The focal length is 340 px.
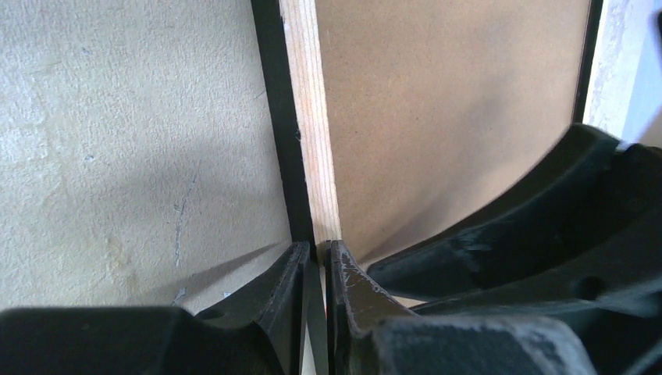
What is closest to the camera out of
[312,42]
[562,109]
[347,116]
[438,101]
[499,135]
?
[312,42]

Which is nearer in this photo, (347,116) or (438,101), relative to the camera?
(347,116)

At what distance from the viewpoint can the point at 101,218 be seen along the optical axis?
4.30 inches

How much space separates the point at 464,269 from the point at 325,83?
0.106 metres

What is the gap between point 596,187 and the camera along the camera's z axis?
0.456 feet

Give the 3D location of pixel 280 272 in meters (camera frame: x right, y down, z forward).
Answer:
(-0.017, 0.025, 0.102)

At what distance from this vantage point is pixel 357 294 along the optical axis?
0.279 feet

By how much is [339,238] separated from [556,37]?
0.250 m

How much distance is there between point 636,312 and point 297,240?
0.123 metres

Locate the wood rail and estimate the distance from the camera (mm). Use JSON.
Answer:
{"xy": [308, 117], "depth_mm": 132}

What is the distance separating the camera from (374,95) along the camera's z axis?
0.161 metres

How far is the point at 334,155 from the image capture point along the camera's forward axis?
153 mm

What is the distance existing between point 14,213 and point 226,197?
2.47 inches

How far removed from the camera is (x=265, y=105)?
0.136 m

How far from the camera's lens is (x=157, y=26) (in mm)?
107

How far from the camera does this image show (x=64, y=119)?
0.098m

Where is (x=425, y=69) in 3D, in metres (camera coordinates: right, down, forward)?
(0.048, -0.065, 0.179)

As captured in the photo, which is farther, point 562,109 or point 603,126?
point 603,126
